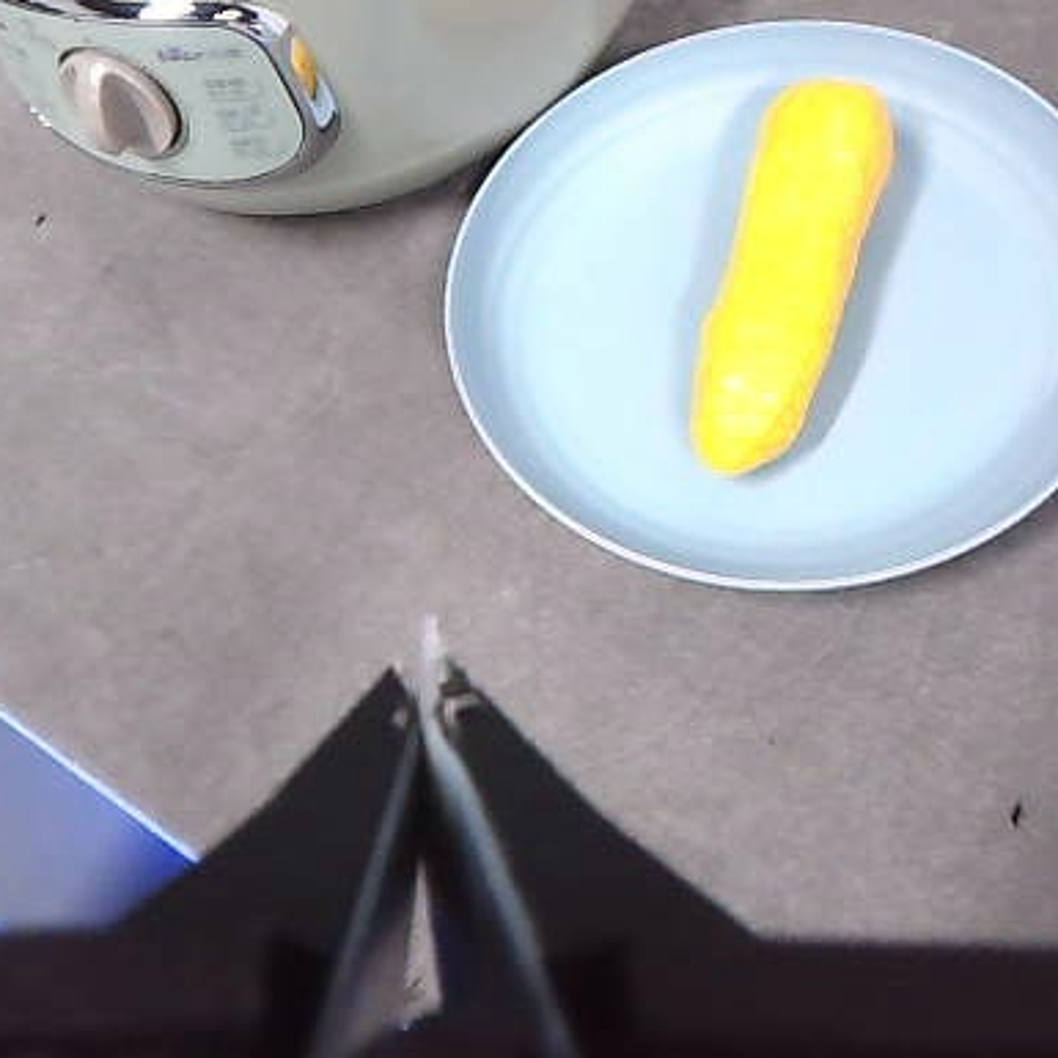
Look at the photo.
Disregarding distance from the camera, which is smaller: the plate @ x=974, y=383 or the knob @ x=119, y=103? The knob
The gripper's maximum opening is 50 mm. Is the yellow corn @ x=823, y=163 too wide to go between the fingers? No
which direction does the yellow corn @ x=823, y=163 need to be dragged to reach the knob @ x=119, y=103, right or left? Left
For moving the knob @ x=119, y=103 to the plate @ x=974, y=383, state the direction in the image: up or down. Down
